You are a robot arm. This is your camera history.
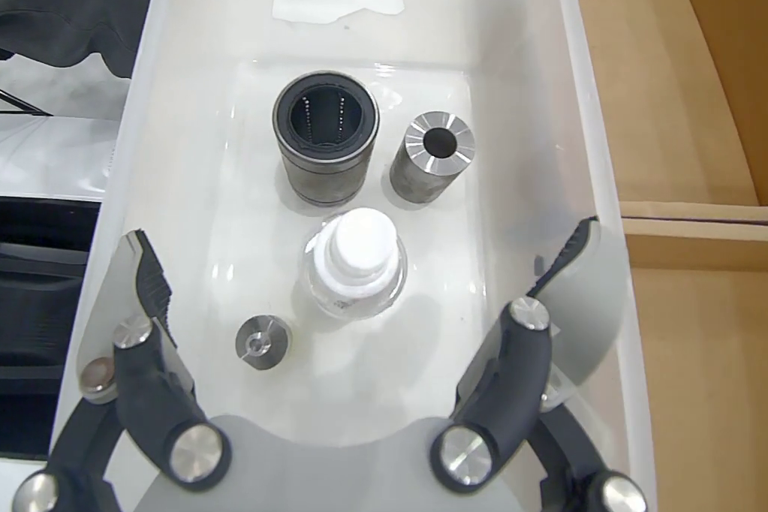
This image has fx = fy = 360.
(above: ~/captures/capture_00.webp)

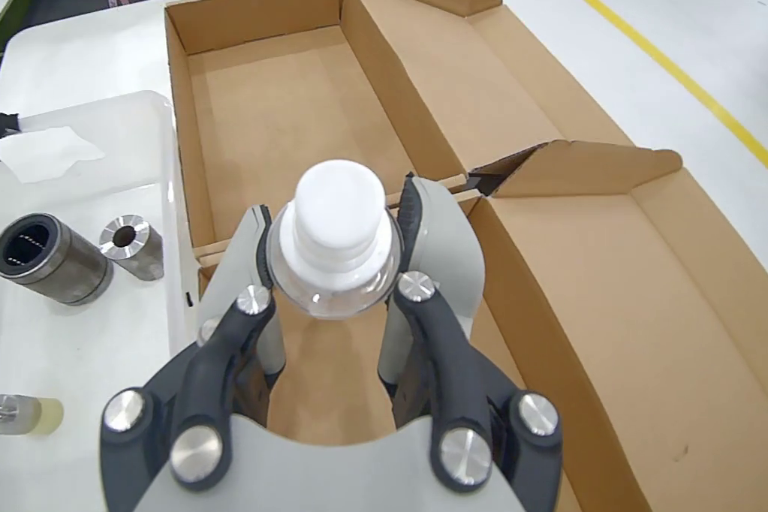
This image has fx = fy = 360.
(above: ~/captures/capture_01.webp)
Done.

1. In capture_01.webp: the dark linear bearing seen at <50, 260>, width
It measures about 53 mm.
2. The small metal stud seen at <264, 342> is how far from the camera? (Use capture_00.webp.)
About 160 mm from the camera.
